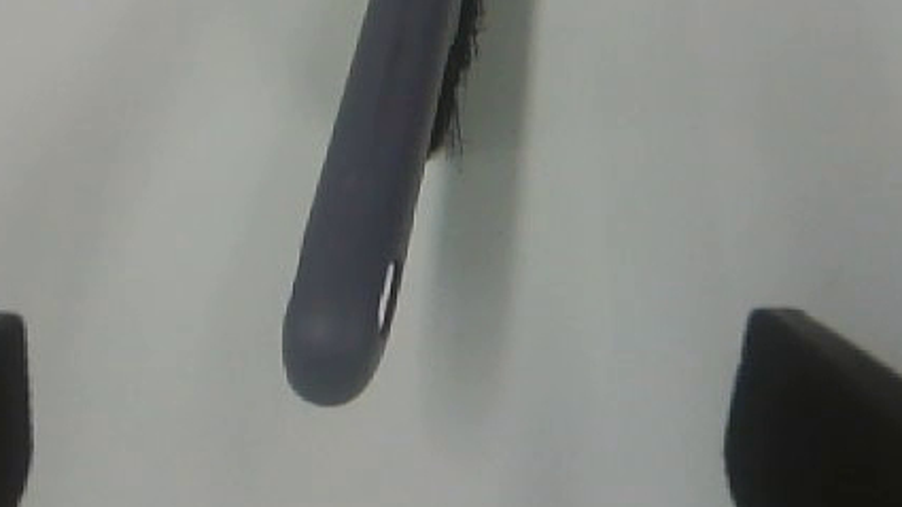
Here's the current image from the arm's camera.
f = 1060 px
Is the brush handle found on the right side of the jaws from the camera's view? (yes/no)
yes
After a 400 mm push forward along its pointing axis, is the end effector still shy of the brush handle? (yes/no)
no
